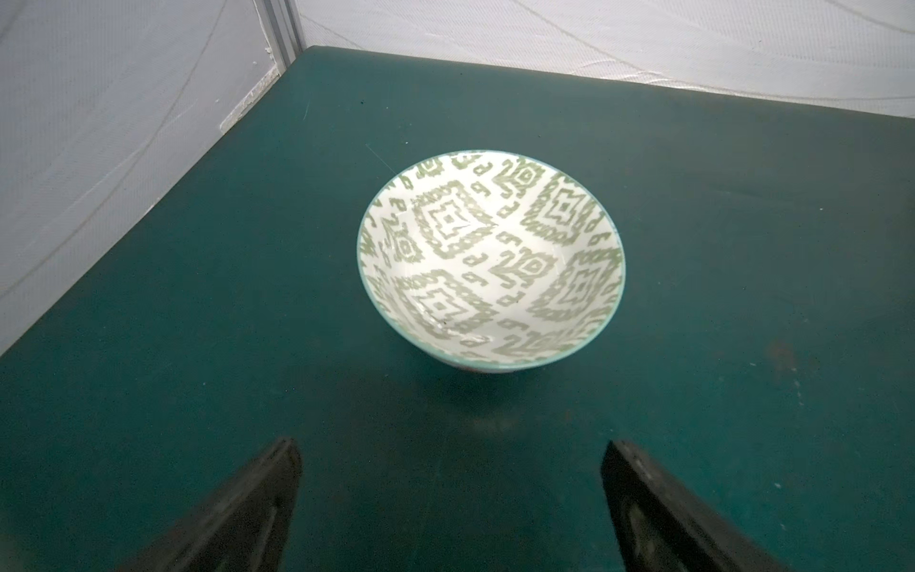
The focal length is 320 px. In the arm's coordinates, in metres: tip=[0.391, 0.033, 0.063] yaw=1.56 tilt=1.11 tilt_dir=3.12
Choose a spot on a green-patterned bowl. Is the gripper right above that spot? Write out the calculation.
Green-patterned bowl: pixel (490, 262)
Where the gripper would land: (451, 482)
Gap right in the image ≈ 0.022 m
Gap up in the image ≈ 0.103 m
Image right, in the arm's axes = (cos(yaw), sin(yaw)) = (cos(1.56), sin(1.56)) = (0.011, 1.000)
Image up, in the arm's axes = (-sin(yaw), cos(yaw)) = (-1.000, 0.011)
Move = gap right · image right + gap up · image up = 0.022 · (0.011, 1.000) + 0.103 · (-1.000, 0.011) = (-0.103, 0.023) m
Target = tip + move = (0.391, 0.033) + (-0.103, 0.023) = (0.288, 0.056) m
Distance to move = √((-0.103)² + 0.023²) = 0.106 m
Lined up (within 0.02 m)? 0.106 ≥ 0.02, so no
